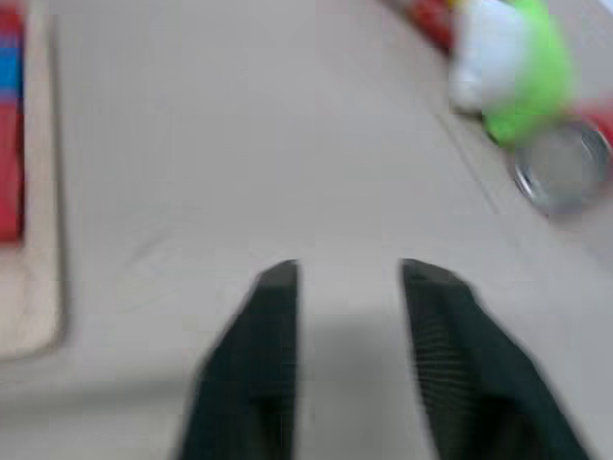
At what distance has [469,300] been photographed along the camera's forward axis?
74 millimetres

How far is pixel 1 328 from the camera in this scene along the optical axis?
120 millimetres

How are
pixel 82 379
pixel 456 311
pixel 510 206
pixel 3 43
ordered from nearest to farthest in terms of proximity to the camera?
pixel 456 311
pixel 82 379
pixel 3 43
pixel 510 206

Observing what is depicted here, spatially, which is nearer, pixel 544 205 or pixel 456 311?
pixel 456 311

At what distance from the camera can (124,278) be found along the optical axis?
138 millimetres

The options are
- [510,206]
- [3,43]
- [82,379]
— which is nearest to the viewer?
[82,379]

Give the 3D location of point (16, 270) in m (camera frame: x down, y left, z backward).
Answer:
(0.013, 0.091, -0.129)

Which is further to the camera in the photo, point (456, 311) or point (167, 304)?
point (167, 304)

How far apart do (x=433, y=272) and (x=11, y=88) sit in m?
0.17

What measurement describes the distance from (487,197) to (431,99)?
3.13 inches

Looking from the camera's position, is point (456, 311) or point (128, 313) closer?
point (456, 311)

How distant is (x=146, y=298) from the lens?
0.448 feet

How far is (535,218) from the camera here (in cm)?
22.7

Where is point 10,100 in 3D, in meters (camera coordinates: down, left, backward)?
(-0.048, 0.110, -0.153)

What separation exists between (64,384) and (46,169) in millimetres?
77

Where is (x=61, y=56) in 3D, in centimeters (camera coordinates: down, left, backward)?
(-8.0, 11.3, -18.9)

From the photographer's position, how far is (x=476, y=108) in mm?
275

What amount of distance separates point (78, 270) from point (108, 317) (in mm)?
20

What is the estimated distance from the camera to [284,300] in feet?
0.25

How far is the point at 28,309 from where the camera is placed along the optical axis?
0.408 ft

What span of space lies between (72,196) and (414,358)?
0.13m

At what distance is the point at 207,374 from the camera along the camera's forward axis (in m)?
0.07

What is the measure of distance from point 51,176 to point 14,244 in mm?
29
